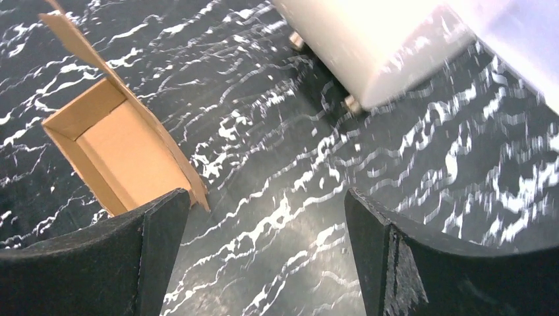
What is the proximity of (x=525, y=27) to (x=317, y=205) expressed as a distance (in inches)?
14.76

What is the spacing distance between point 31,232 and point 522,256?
45.3 cm

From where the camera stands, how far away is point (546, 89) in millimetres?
397

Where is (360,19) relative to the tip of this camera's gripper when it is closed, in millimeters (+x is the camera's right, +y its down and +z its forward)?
(70, -128, 72)

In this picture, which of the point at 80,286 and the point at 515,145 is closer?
the point at 80,286

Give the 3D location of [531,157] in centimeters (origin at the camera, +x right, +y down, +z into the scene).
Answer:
(32.7, -0.5, 36.7)

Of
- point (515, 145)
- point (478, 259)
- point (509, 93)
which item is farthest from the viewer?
point (509, 93)

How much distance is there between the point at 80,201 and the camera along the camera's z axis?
0.351m

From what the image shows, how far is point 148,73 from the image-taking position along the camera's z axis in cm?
40.7

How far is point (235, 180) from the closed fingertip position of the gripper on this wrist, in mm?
215

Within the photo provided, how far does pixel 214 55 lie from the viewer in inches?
16.37

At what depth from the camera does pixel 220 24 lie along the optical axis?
0.433 metres

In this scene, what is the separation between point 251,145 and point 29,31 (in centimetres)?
38.9

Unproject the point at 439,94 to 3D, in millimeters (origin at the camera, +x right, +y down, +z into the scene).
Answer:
(222, -93, 396)

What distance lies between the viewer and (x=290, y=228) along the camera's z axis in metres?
0.341

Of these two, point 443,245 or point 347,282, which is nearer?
point 443,245

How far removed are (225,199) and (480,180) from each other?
322 mm

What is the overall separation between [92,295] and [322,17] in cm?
26.1

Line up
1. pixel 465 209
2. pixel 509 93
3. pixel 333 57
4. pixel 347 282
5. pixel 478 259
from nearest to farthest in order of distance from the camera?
1. pixel 478 259
2. pixel 333 57
3. pixel 347 282
4. pixel 465 209
5. pixel 509 93

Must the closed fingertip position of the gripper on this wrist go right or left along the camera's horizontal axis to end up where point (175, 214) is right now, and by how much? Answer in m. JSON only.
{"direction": "left", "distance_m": 0.039}

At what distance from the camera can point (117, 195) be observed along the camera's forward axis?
351 millimetres

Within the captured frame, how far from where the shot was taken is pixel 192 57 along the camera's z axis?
41.5 cm

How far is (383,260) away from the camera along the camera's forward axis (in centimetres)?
9.6

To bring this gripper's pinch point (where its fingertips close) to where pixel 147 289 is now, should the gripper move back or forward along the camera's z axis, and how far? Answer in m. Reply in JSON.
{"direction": "back", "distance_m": 0.048}

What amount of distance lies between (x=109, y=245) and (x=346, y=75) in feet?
0.857

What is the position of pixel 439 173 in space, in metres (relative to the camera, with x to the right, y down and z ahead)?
(0.202, 0.016, 0.361)

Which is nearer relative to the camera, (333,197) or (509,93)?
(333,197)
